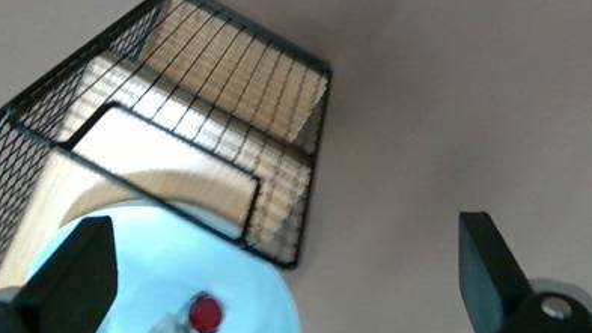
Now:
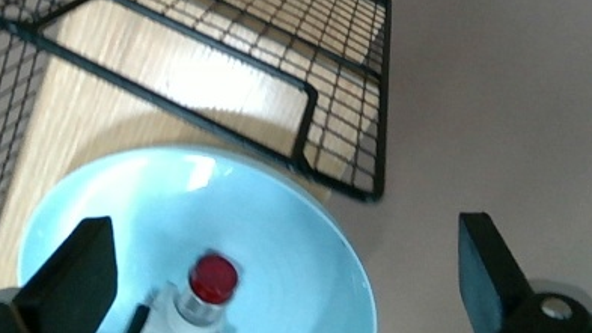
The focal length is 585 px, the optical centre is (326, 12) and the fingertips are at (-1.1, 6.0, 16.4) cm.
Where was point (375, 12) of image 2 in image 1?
[318, 84]
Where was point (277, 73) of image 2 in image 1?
[233, 167]
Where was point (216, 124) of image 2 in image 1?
[185, 214]
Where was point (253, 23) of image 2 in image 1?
[221, 116]
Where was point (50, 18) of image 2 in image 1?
[79, 136]
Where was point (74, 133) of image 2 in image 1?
[75, 186]
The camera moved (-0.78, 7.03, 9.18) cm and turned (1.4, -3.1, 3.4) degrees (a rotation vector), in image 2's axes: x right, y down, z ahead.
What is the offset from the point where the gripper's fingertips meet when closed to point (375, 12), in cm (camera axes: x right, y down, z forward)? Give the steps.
Match in image 1: (318, 84)
Lens distortion: small
Corrected for the turn = (318, 84) rotated by (-1.4, 3.1, -3.4) degrees = (354, 98)
Disparity in y = 98 - 12 = 86 px
Pixels from centre = 98 - 12 = 86 px
Depth = (focal length × move down - pixels from centre × move ahead) / disparity = (585 × 7.03 - 86 × 9.18) / 86 = (4112.55 - 789.48) / 86 = 3323.07 / 86 = 38.6 cm
Right of the camera = (x - centre x) × depth / focal length = (375 - 326) × 38.6 / 585 = 3.2 cm
Down from the camera = (y - centre y) × depth / focal length = (12 - 12) × 38.6 / 585 = 0.0 cm
From the fingertips = (right, down, depth) - fingertips = (3.2, 0.0, 38.6) - (-1.1, 6.0, 16.4) = (4.3, -6.0, 22.2) cm
Between the fingers? no
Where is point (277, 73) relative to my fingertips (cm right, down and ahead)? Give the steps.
Match in image 1: (233, 167)
Lens distortion: small
Corrected for the turn = (233, 167) rotated by (-1.4, 3.1, -3.4) degrees = (274, 186)
Disparity in y = 186 - 73 = 113 px
Pixels from centre = 186 - 12 = 174 px
Depth = (focal length × move down - pixels from centre × move ahead) / disparity = (585 × 7.03 - 174 × 9.18) / 113 = (4112.55 - 1597.32) / 113 = 2515.23 / 113 = 22.3 cm
Right of the camera = (x - centre x) × depth / focal length = (277 - 326) × 22.3 / 585 = -1.9 cm
Down from the camera = (y - centre y) × depth / focal length = (73 - 12) × 22.3 / 585 = 2.3 cm
From the fingertips = (right, down, depth) - fingertips = (-1.9, 2.3, 22.3) - (-1.1, 6.0, 16.4) = (-0.8, -3.7, 5.9) cm
Between the fingers? no
